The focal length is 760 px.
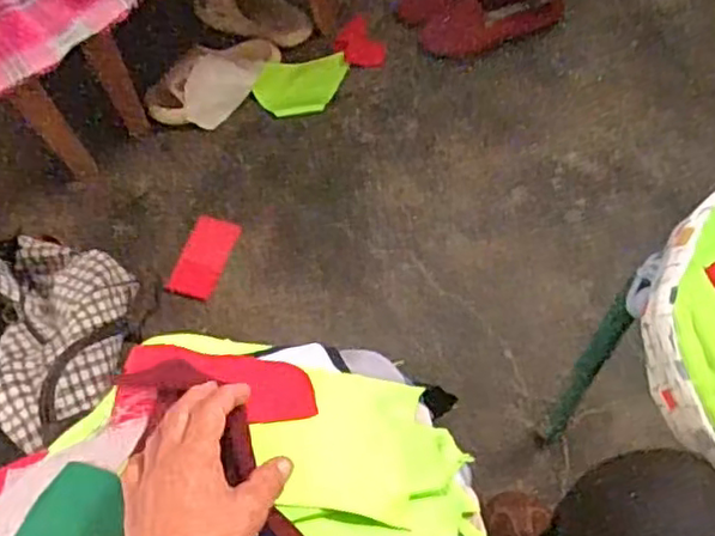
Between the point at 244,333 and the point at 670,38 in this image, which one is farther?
the point at 670,38

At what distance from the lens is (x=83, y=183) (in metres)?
1.187

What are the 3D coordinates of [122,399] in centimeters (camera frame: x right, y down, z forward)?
(-18.2, 10.1, 59.1)

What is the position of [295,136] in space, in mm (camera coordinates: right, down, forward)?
(-97, -205, 1193)

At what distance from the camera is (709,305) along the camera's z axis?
0.469 metres

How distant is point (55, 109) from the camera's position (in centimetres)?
115.8

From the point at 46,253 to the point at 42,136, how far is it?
0.211 metres

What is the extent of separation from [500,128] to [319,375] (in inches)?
27.71

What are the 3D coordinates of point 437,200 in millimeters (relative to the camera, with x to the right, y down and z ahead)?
(117, -99, 1115)

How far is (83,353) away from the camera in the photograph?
0.937 metres

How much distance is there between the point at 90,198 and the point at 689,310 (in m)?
0.947

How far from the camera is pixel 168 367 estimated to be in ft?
1.971

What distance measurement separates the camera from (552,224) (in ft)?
3.492

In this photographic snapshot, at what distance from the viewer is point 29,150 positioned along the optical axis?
3.792 ft

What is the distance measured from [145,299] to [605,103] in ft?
2.440

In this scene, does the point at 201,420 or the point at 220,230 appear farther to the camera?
the point at 220,230

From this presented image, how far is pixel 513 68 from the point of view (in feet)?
4.023

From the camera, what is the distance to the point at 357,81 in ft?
4.100

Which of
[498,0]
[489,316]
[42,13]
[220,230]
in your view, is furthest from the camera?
[498,0]

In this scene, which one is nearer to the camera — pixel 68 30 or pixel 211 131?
pixel 68 30

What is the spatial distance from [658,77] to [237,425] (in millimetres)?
1011

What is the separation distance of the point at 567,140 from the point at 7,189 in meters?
0.842

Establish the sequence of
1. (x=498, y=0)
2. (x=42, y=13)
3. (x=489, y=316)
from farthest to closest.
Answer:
(x=498, y=0) > (x=489, y=316) > (x=42, y=13)
